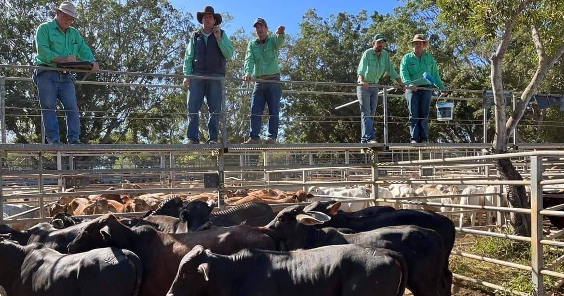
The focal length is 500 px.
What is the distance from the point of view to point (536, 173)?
5562mm

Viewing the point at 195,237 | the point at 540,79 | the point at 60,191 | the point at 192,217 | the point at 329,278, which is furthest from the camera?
the point at 60,191

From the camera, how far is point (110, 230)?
5.20m

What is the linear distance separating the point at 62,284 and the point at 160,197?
9.08 meters

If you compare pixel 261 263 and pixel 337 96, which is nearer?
pixel 261 263

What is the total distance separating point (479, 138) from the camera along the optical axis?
99.2 ft

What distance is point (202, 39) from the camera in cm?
788

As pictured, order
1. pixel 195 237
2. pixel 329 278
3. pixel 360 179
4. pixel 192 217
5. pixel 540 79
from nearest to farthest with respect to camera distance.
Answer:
1. pixel 329 278
2. pixel 195 237
3. pixel 192 217
4. pixel 540 79
5. pixel 360 179

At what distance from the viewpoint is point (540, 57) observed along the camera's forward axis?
29.0 feet

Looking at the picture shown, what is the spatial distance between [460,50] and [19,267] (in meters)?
24.8

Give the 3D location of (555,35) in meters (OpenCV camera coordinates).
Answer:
(5.25, -2.15, 9.67)

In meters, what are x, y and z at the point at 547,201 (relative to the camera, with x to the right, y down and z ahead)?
(5.69, 1.15, 10.80)

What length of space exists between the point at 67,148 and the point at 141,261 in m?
2.53

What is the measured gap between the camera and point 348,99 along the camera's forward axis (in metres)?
30.4

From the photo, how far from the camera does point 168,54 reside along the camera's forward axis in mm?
29641

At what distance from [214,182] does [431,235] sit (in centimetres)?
335

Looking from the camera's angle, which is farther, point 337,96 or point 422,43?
point 337,96

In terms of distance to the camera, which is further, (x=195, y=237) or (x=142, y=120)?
(x=142, y=120)

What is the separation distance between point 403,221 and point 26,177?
7.79m

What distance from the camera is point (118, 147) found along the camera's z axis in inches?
282

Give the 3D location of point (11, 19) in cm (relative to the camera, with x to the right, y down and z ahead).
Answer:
(-1366, -652, 2545)

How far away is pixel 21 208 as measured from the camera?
12047 millimetres

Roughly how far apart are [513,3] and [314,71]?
952 inches
